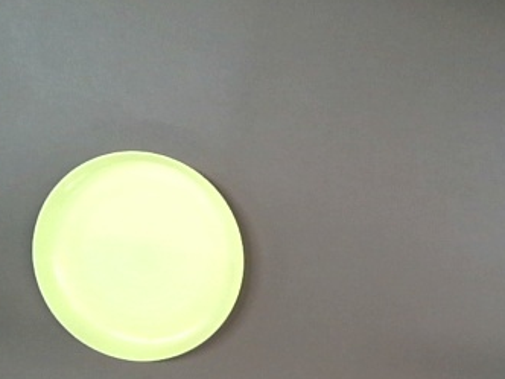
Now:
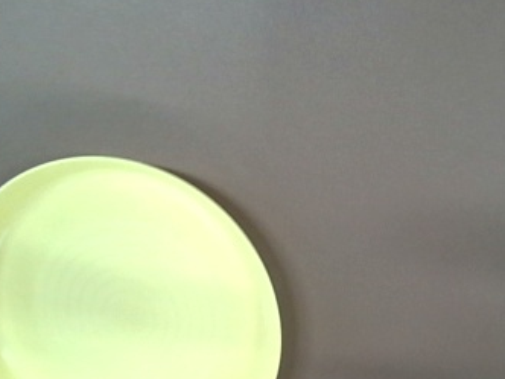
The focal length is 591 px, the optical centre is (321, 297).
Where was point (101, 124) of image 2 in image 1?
[140, 136]
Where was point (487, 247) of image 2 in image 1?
[364, 216]
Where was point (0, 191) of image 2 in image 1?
[74, 171]
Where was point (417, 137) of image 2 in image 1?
[324, 152]
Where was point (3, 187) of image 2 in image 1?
[76, 169]
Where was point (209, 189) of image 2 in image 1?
[203, 177]
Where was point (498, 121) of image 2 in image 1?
[368, 145]
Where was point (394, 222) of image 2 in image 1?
[311, 200]
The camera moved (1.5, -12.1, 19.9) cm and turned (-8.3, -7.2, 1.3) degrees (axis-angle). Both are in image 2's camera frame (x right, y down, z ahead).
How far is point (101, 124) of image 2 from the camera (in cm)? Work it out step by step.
In image 1: (140, 136)
Lens distortion: small
With the camera's turn undone = (140, 136) rotated by (8.3, 7.2, -1.3) degrees = (207, 50)
Shift in x = 207 − 101 = 106 px
Pixels from centre = 207 − 321 = -114 px
Depth = (focal length × move right − pixels from centre × move ahead) ÷ shift = (591 × 1.5 − (-114) × 19.9) ÷ 106 = (886.5 − (-2268.6)) ÷ 106 = 3155.1 ÷ 106 = 29.8 cm
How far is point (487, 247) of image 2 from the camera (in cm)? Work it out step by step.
In image 1: (364, 216)
Lens distortion: small
With the camera's turn undone = (364, 216) rotated by (8.3, 7.2, -1.3) degrees = (440, 122)
Shift in y = 122 − 247 = -125 px
Pixels from centre = 122 − 297 = -175 px
Depth = (focal length × move down − pixels from centre × move ahead) ÷ shift = (591 × (-12.1) − (-175) × 19.9) ÷ (-125) = (-7151.1 − (-3482.5)) ÷ (-125) = -3668.6 ÷ (-125) = 29.3 cm
